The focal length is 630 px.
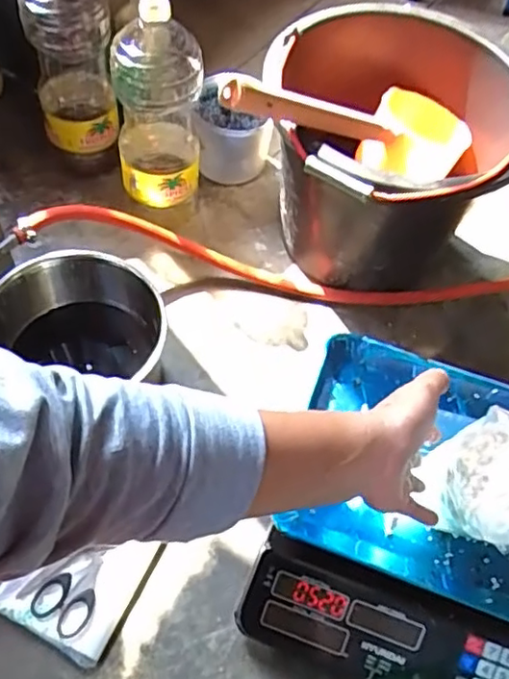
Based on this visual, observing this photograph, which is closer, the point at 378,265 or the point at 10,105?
the point at 378,265

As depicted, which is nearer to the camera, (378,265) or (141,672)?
(141,672)

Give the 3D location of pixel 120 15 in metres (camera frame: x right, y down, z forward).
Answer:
(-0.182, -0.439, 0.867)

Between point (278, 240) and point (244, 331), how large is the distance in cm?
16.1

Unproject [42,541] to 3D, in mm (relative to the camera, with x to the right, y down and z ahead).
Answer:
(-94, 90, 275)

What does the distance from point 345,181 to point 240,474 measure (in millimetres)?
379

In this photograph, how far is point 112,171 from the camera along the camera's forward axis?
0.94m

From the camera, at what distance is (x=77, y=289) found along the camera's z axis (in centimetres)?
75.7

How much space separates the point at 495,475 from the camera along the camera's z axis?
53.4 centimetres

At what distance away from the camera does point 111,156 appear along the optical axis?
0.91 meters

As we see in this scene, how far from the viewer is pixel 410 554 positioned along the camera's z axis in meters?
0.59

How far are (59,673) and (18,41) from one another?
91.6 centimetres

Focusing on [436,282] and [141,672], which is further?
[436,282]

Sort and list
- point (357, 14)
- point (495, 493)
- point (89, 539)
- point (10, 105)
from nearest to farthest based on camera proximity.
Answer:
point (89, 539) < point (495, 493) < point (357, 14) < point (10, 105)

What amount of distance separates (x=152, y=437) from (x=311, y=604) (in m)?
0.35

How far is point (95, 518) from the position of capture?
1.025ft

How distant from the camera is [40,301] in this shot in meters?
0.73

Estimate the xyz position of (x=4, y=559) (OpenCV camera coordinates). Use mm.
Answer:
(-111, 97, 272)

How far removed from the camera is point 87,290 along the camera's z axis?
75.7 cm

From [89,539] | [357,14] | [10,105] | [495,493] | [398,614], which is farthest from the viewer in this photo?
[10,105]

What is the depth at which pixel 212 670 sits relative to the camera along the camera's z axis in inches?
23.97

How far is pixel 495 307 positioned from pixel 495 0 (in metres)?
0.88

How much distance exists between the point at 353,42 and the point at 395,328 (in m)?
0.37
